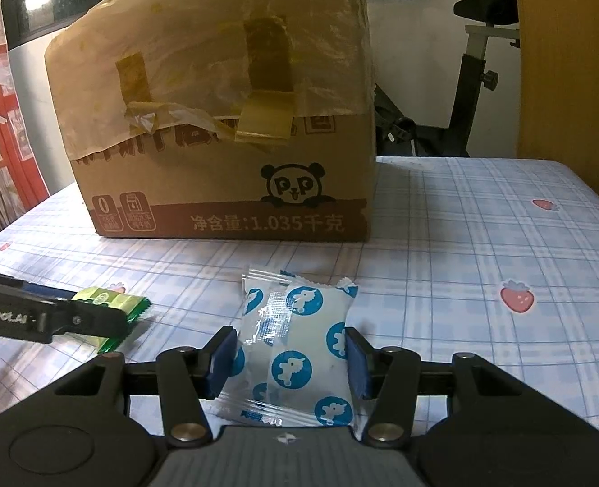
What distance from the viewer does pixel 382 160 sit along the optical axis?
1.352ft

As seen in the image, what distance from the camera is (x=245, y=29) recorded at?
0.585ft

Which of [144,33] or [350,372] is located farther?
[144,33]

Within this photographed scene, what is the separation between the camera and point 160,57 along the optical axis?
197mm

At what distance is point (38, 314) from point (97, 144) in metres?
0.186

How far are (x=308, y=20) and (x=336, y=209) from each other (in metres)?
0.131

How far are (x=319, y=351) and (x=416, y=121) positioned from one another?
1.318 meters

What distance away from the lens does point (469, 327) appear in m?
0.162

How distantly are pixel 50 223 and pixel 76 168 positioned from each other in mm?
194

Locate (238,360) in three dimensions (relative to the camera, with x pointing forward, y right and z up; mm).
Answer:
(118, -22, -44)

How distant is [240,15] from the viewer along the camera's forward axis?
173 millimetres

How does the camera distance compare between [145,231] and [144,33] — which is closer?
[144,33]

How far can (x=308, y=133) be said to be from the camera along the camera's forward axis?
8.30 inches

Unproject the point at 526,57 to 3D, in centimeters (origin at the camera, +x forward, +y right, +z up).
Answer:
(36.6, 35.0, 28.5)

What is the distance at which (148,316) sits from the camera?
0.201 m

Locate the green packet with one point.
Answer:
(116,305)

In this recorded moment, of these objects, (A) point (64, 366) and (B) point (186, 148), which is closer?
(A) point (64, 366)

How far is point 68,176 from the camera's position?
1.013 m

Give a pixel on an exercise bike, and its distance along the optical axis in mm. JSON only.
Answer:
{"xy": [474, 53], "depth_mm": 677}
